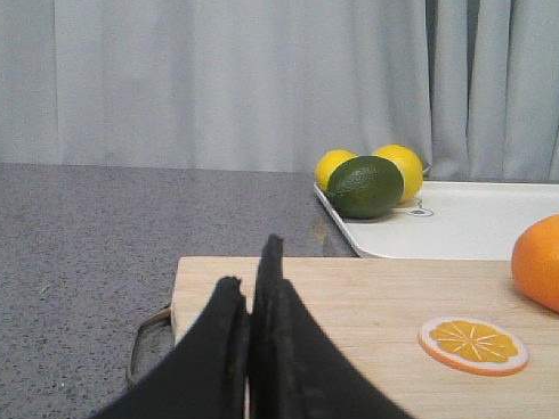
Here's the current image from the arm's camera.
1. What's the camera's distance to point (545, 191)?
The camera is 29.6 inches from point (545, 191).
2. Point (322, 374) is how far from the camera?
Point (322, 374) sits about 3.2 inches away.
3. What depth would a depth sensor at the camera report for point (197, 35)?
About 28.9 inches.
4. Is point (106, 368) located more distant from the camera compared to point (207, 268)? True or false?
false
